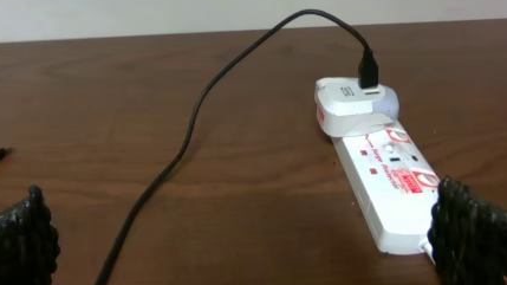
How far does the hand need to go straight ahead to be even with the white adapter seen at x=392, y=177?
6.7in
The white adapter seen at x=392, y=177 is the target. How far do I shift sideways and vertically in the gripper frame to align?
right 4.8in, down 4.5in
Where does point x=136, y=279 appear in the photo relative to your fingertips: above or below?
below
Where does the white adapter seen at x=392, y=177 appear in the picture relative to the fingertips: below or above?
above
